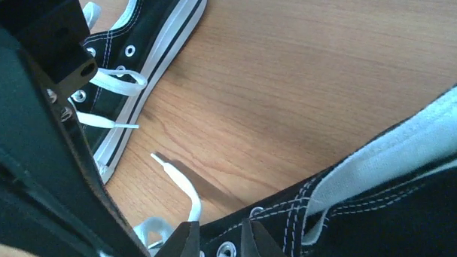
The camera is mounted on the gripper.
Query: With the camera's leftward direction counted as positive, is the sideways correction the gripper needs to line up with the shoe at <133, 53> negative or positive?
Result: positive
Query: If someone meant to list the shoe at <133, 53> and the metal eyelet at <226, 249> from right to left but mistakenly went left to right, which would they name first, the metal eyelet at <226, 249> or the shoe at <133, 53>?
Result: the shoe
Query: If y coordinates were measured upward from the bottom edge of the photo, which of the white sole at <187, 13> or the metal eyelet at <226, 249> would have the larger y?
Result: the white sole
Query: Would the camera flash's light be stronger by the time it reached the metal eyelet at <226, 249> than at the white sole at <187, 13>?
Result: yes
Query: If a function returns true when its first argument is nearer the camera, does `check(the metal eyelet at <226, 249>, the shoe at <133, 53>)` return true?
Result: yes
